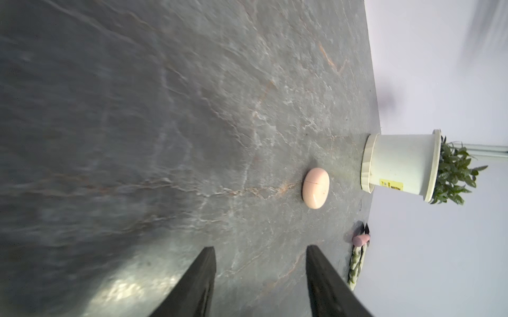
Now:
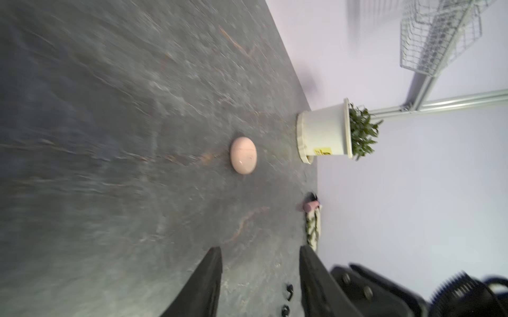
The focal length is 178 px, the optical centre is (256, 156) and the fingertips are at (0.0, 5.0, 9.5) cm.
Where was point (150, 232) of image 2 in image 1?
[226, 267]
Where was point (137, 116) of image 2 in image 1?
[236, 148]
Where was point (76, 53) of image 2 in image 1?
[202, 87]
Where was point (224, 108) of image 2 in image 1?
[306, 135]
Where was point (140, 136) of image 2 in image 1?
[235, 170]
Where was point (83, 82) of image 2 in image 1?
[202, 117]
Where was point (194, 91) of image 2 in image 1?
[285, 118]
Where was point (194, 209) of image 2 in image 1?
[263, 244]
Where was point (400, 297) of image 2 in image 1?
out of view
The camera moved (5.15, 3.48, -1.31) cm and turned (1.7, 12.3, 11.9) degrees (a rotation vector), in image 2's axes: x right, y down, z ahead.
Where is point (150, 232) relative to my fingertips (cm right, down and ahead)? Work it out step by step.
Same point in image 1: (226, 267)
Lens distortion: small
With the camera's turn undone = (226, 267) rotated by (-1.7, -12.3, -11.9) degrees = (210, 288)
Parallax in x = 210 - 150 = 60 px
Pixels from centre = 210 - 256 = -46 px
Depth = (focal length × move right - pixels from centre × move ahead) / parallax = (178 × 5.15 - (-46) × (-1.31)) / 60 = (916.7 - 60.26) / 60 = 856.44 / 60 = 14.3 cm
Right of the camera ≈ -8.5 cm
Down from the camera ≈ 5.7 cm
Offset = (right, down, depth) - fingertips = (-8.5, 5.7, 14.3) - (0.0, 5.0, 9.5) = (-8.5, 0.7, 4.8) cm
Between the fingers? no
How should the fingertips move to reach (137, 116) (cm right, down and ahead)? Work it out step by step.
Same point in image 1: (236, 148)
Lens distortion: small
With the camera's turn undone = (236, 148) rotated by (-1.7, -12.3, -11.9) degrees = (195, 162)
Parallax in x = 195 - 137 = 58 px
Pixels from centre = 195 - 256 = -61 px
Depth = (focal length × move right - pixels from centre × move ahead) / parallax = (178 × 5.15 - (-61) × (-1.31)) / 58 = (916.7 - 79.91) / 58 = 836.79 / 58 = 14.4 cm
Right of the camera = (x - centre x) × depth / focal length = (137 - 256) × 14.4 / 178 = -9.6 cm
Down from the camera = (y - centre y) × depth / focal length = (116 - 156) × 14.4 / 178 = -3.2 cm
Offset = (right, down, depth) - fingertips = (-9.6, -3.2, 14.4) - (0.0, 5.0, 9.5) = (-9.6, -8.2, 4.9) cm
Between the fingers? no
